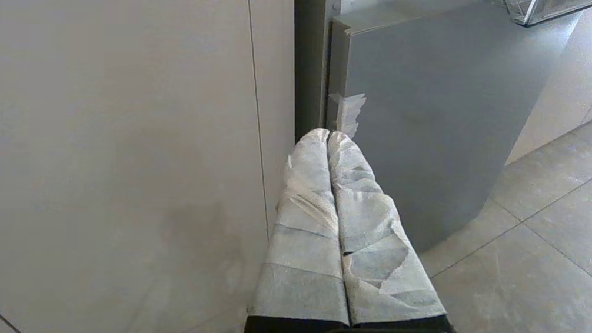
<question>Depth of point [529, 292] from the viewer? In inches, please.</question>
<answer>It's about 41.8 inches away.</answer>
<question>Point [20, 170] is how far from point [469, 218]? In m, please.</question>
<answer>~1.142 metres</answer>
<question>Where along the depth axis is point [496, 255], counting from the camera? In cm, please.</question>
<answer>Maybe 113.2 centimetres.</answer>
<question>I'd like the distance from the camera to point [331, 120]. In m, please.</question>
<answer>Depth: 0.613 metres.</answer>
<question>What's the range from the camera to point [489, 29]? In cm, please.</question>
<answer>The camera is 65.4 centimetres from point [489, 29].</answer>
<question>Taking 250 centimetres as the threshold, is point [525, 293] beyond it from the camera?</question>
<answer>no</answer>
